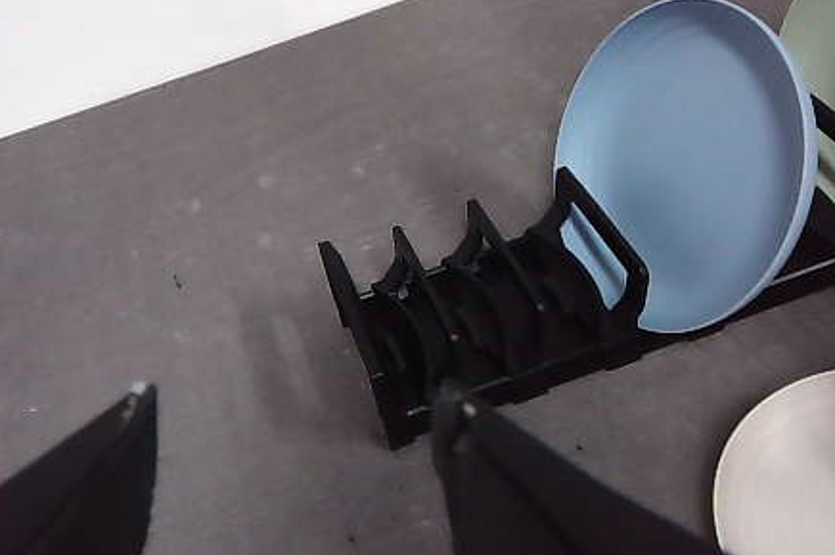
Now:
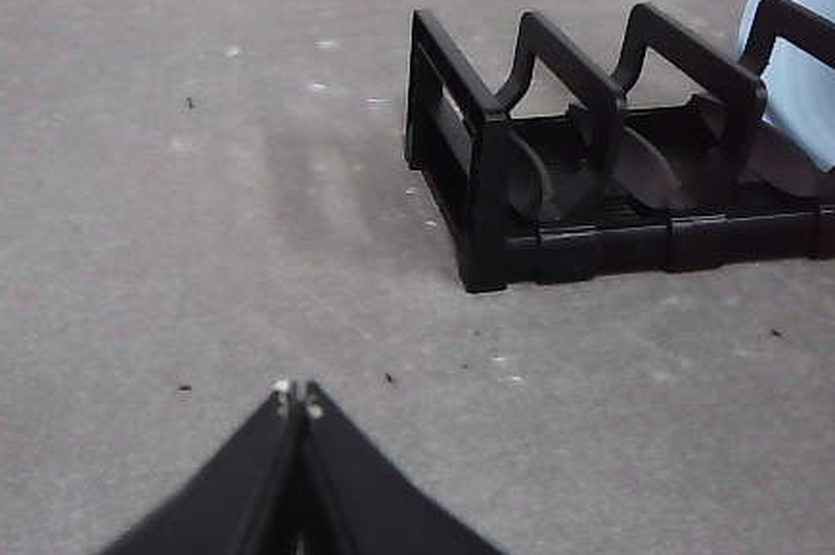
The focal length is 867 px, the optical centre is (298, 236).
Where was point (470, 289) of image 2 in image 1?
[393, 447]
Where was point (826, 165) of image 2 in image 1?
[608, 305]
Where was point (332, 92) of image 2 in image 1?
[277, 246]
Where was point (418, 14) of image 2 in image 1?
[321, 246]
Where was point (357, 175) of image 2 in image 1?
[308, 342]
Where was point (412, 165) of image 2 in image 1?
[344, 325]
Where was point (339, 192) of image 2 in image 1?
[298, 363]
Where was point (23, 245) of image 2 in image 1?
hidden
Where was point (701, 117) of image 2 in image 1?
[535, 249]
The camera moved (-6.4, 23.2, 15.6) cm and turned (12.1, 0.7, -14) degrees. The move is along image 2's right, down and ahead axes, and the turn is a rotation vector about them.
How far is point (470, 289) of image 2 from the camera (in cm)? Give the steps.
In image 1: (393, 447)
Lens distortion: small
With the camera's turn undone = (393, 447) rotated by (-12.1, -0.7, 14) degrees = (308, 670)
Disparity in y = 670 − 289 = 381 px
Pixels from centre = 670 − 236 = 434 px
Depth = (focal length × move down − pixels from centre × move ahead) ÷ disparity = (867 × 23.2 − 434 × 15.6) ÷ 381 = (20114.4 − 6770.4) ÷ 381 = 13344 ÷ 381 = 35.0 cm
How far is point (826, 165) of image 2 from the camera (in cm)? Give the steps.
In image 1: (608, 305)
Lens distortion: small
With the camera's turn undone = (608, 305) rotated by (-12.1, -0.7, 14) degrees = (561, 569)
Disparity in y = 569 − 165 = 404 px
Pixels from centre = 569 − 236 = 333 px
Depth = (focal length × move down − pixels from centre × move ahead) ÷ disparity = (867 × 23.2 − 333 × 15.6) ÷ 404 = (20114.4 − 5194.8) ÷ 404 = 14919.6 ÷ 404 = 36.9 cm
